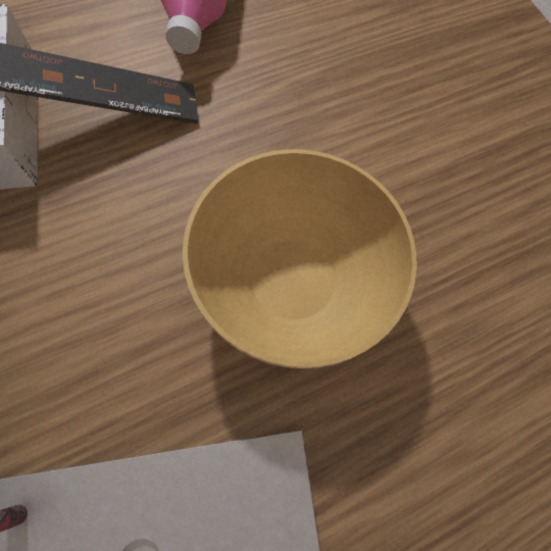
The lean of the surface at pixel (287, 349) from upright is 41°.
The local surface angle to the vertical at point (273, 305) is 90°.
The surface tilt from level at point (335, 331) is 41°.
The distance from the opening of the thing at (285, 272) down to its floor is 6.3 centimeters.
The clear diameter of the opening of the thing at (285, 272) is 15.6 centimeters.
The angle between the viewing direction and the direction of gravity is 20°.
